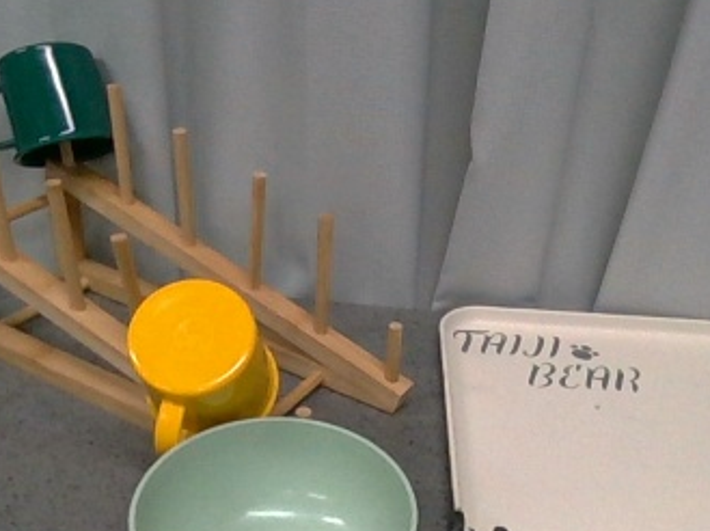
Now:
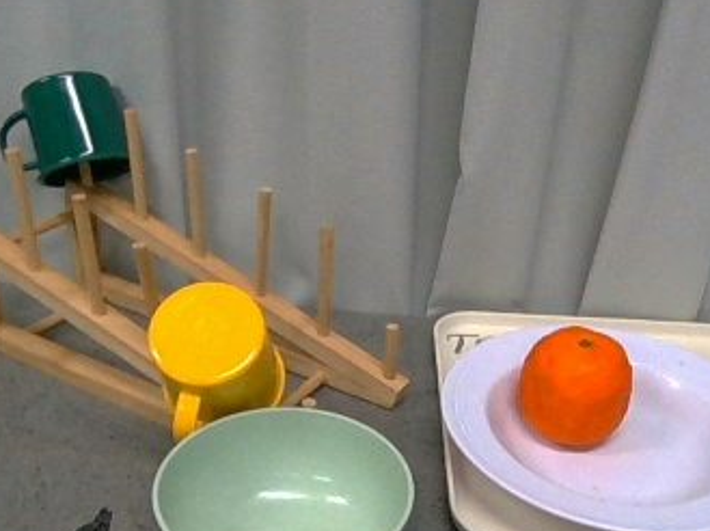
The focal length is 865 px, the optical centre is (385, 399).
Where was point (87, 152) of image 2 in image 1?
[68, 130]
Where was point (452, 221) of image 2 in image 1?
[460, 210]
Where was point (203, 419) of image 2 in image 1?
[188, 429]
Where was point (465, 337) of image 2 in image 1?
[472, 334]
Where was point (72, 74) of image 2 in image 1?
[51, 45]
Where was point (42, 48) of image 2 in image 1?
[18, 17]
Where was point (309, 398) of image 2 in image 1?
[304, 404]
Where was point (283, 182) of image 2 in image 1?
[280, 169]
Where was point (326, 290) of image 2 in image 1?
[325, 283]
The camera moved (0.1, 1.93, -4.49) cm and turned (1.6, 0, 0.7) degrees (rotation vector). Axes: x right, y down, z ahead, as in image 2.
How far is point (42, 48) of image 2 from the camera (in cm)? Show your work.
Match in image 1: (18, 17)
Lens distortion: small
Without the rotation = (18, 17) rotated by (-1.6, 0, -0.7) degrees = (18, 50)
Disparity in x = 18 - 42 = -24 px
Pixels from centre = 18 - 385 = -367 px
Depth = (focal length * move right - pixels from centre * move ahead) / disparity = (865 * 0.1 - (-367) * (-4.49)) / (-24) = (86.5 - 1647.83) / (-24) = -1561.33 / (-24) = 65.1 cm
